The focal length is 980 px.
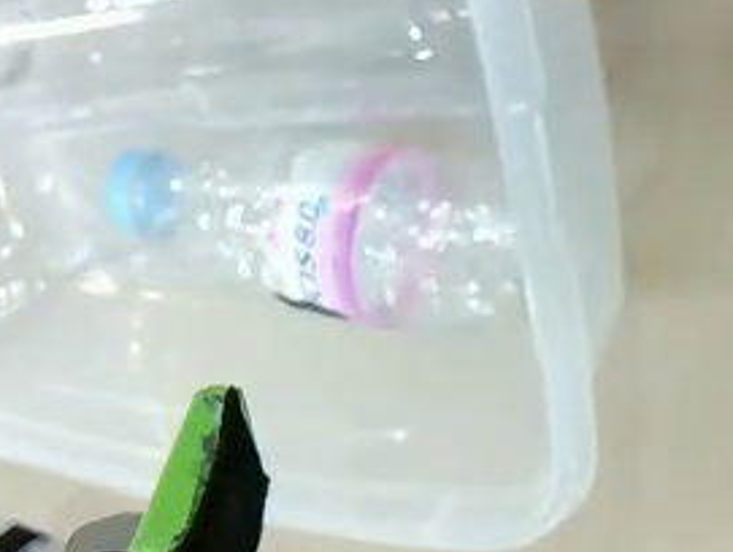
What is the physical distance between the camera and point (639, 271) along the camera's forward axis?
1.253 ft

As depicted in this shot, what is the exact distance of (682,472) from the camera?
0.412 meters

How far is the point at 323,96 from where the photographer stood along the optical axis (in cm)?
35.0

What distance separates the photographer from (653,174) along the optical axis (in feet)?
1.186

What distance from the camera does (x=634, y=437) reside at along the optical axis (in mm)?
416

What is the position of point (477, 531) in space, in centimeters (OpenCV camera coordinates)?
(3.0, 7.3, 27.1)

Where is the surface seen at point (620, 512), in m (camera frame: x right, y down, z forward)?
(0.115, 0.112, 0.438)

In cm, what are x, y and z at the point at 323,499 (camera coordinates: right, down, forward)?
(-1.4, 6.9, 30.1)

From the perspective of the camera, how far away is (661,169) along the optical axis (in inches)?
14.13

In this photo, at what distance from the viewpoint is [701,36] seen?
0.329 metres

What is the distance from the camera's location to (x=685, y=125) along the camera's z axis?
34.7 cm

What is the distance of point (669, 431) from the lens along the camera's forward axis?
0.407m
